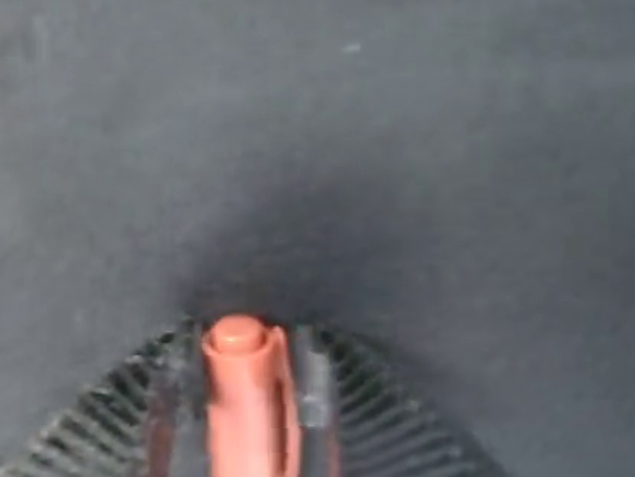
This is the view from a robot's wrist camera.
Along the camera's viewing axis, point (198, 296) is 0.120 m out.
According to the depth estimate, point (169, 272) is 0.117 m from the camera.
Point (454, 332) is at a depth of 0.124 m.
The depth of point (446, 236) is 0.116 m.
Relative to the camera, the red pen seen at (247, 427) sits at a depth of 0.119 m.
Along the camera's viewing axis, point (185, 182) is 0.111 m out.
